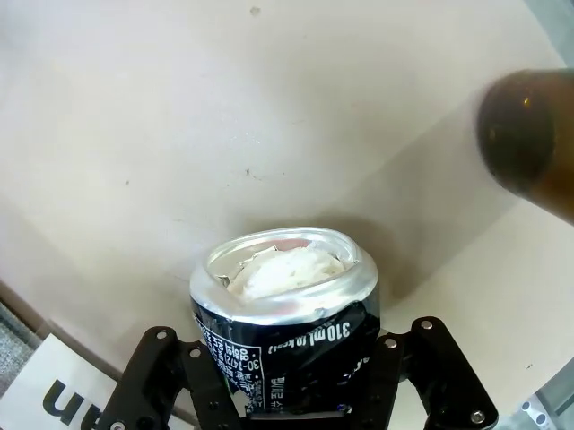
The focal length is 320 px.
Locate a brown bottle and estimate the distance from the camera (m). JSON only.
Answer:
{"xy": [529, 143], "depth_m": 0.087}

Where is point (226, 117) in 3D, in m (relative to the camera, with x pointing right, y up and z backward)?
(-0.023, 0.040, -0.119)

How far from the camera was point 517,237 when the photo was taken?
13.2 cm

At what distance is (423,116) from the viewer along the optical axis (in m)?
0.116

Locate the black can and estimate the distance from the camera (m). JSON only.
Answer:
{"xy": [284, 333], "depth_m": 0.089}

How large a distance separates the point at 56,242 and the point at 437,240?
0.188 meters

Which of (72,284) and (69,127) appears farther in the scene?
(72,284)

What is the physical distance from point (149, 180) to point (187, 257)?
0.038 meters

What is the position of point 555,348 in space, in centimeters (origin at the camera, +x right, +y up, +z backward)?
(18.9, -8.9, -16.0)

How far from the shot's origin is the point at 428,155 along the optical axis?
0.121 metres

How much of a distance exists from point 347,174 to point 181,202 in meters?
0.069

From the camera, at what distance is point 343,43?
0.353 ft

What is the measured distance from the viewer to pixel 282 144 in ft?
0.401

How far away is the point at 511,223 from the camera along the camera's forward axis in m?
0.130

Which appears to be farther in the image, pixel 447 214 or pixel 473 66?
pixel 447 214

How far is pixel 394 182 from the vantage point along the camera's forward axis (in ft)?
0.413

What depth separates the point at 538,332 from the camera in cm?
15.4

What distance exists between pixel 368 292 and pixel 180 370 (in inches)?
2.80
